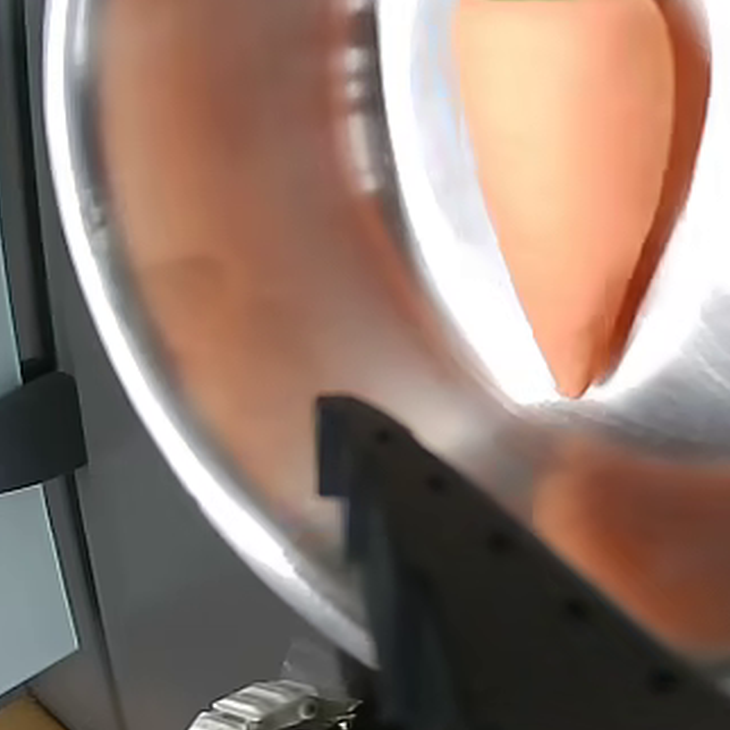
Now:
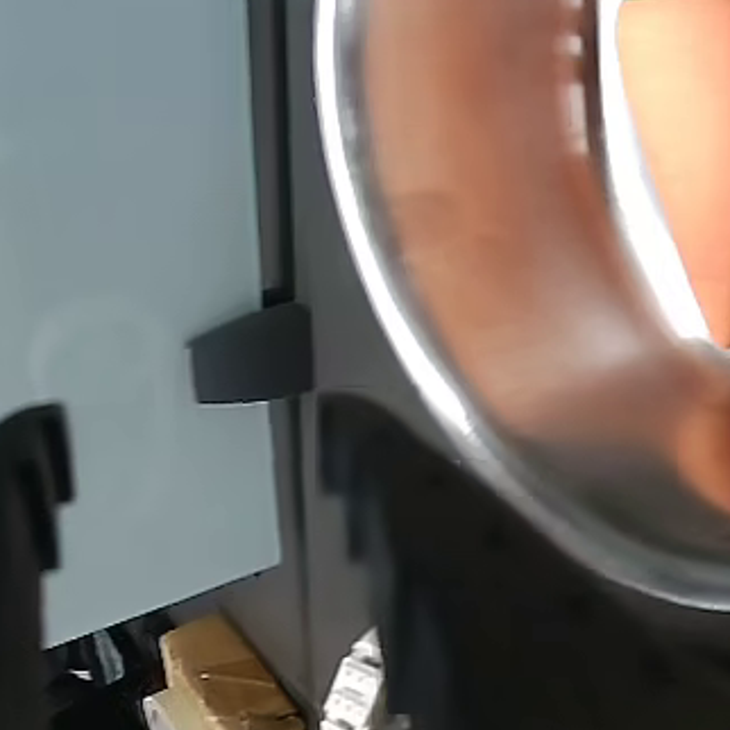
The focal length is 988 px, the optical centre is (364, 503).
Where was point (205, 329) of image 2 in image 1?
out of view
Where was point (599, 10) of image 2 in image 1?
[375, 14]
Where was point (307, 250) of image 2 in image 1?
[64, 314]
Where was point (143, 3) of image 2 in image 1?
out of view
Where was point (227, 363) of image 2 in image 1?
out of view
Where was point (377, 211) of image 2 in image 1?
[130, 288]
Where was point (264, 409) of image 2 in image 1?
[39, 491]
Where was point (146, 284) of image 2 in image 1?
out of view
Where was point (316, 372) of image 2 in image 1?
[88, 447]
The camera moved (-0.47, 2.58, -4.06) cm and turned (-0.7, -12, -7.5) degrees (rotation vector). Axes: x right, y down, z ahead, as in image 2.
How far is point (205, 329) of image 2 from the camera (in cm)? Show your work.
Same point in image 1: out of view, so can't triangulate
Depth ≈ 51.6 cm
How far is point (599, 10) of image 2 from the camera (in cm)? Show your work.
Same point in image 1: (375, 14)
Lens distortion: too large to triangulate
Depth ≈ 27.6 cm
